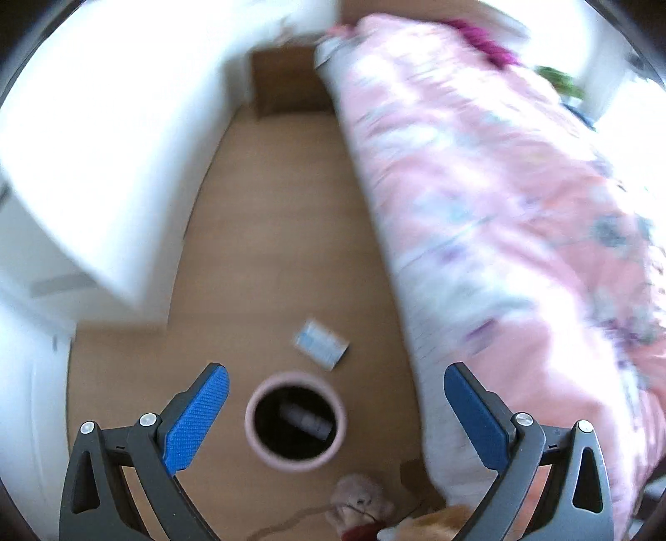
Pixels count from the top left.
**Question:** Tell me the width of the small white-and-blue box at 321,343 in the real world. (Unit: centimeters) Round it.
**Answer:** Approx. 9 centimeters.

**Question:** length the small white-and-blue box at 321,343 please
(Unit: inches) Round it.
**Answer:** Approx. 6 inches.

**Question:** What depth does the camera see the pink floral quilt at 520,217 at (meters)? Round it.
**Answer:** Approx. 0.26 meters.

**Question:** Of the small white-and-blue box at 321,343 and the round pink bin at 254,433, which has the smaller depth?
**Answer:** The round pink bin.

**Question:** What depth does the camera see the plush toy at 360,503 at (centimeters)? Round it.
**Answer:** Approx. 45 centimeters.

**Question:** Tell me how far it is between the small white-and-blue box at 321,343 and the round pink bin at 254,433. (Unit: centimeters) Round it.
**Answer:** Approx. 33 centimeters.

